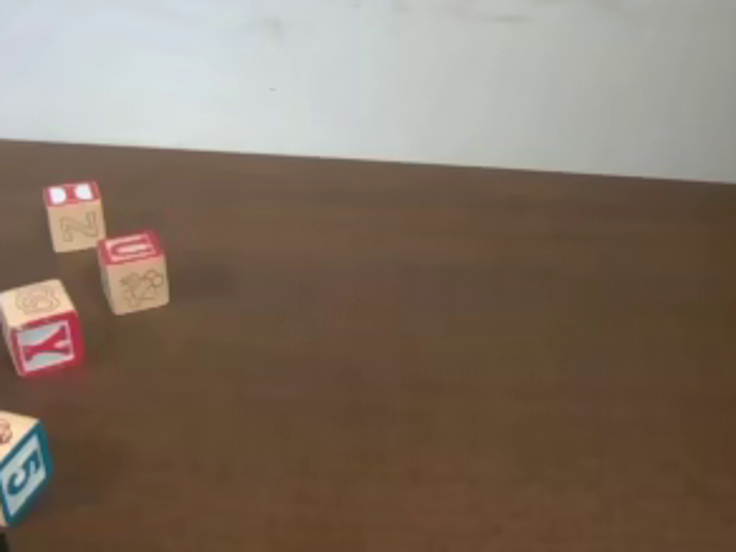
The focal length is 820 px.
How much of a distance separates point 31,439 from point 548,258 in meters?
0.325

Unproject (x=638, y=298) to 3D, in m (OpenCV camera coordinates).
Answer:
(0.161, 0.013, 0.479)

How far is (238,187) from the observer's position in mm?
582

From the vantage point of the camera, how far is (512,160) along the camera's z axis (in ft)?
2.054

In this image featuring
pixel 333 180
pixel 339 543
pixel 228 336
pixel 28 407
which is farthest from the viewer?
pixel 333 180

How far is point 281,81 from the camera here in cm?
60.0

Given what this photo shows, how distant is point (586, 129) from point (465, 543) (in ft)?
1.258

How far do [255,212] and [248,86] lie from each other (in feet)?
0.369

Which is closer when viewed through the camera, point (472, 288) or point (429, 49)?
point (472, 288)

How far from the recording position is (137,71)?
599mm

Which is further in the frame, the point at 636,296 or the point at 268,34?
the point at 268,34

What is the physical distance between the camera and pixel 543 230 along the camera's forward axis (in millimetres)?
548

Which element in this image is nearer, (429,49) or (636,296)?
(636,296)

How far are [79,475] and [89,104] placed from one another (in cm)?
35.8

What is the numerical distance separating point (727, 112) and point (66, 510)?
516mm

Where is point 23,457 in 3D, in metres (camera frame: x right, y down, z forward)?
(-0.128, 0.068, 0.310)

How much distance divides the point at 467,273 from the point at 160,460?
0.223m

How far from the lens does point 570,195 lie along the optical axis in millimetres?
600

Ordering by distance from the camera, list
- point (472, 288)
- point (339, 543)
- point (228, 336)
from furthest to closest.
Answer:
1. point (472, 288)
2. point (228, 336)
3. point (339, 543)

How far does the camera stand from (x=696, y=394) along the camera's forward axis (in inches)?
15.86

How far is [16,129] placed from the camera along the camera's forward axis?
0.627 m

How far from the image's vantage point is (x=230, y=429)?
0.365m

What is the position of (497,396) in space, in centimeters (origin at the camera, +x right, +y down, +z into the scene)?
(6.3, 5.8, 39.6)
